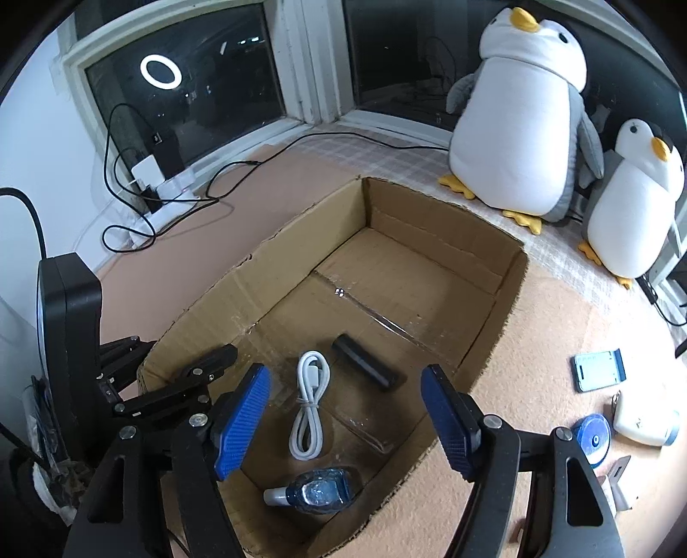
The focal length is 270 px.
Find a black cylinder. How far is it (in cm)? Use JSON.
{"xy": [365, 362], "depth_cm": 18.3}
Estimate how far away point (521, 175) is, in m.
0.219
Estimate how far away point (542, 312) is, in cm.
20.0
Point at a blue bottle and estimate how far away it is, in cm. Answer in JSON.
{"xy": [320, 492], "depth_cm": 12.7}
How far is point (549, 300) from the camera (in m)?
0.206
